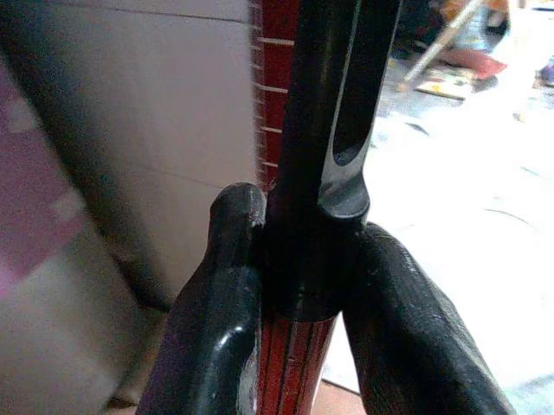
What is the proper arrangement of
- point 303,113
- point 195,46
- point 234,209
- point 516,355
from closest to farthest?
point 303,113, point 234,209, point 195,46, point 516,355

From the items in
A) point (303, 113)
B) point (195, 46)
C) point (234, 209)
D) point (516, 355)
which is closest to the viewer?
point (303, 113)

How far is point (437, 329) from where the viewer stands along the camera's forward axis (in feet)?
0.19

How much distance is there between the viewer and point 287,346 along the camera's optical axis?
91 millimetres

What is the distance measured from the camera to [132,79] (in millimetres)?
485

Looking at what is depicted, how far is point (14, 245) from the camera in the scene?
0.48 meters

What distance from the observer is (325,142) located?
0.204 ft

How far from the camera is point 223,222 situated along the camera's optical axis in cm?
8.5

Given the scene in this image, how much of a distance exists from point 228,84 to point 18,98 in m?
0.28

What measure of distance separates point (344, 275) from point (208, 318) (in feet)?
0.10

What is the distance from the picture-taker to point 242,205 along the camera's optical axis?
0.294 ft

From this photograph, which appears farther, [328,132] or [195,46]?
[195,46]

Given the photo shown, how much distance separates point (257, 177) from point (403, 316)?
45.5 centimetres

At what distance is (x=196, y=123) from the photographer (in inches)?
19.32

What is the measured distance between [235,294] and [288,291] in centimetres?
1.7

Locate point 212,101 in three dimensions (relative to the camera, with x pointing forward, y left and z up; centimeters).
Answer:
(45.3, 8.6, 13.6)

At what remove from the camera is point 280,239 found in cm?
7.4

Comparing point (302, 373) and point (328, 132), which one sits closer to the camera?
point (328, 132)

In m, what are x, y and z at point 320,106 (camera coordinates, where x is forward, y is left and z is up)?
(0.060, -0.007, 0.017)

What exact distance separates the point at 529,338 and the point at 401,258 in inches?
42.19

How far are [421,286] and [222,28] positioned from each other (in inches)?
15.43

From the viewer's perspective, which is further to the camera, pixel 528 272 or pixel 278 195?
pixel 528 272

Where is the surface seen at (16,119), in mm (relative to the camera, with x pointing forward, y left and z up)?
(463, 345, 115)
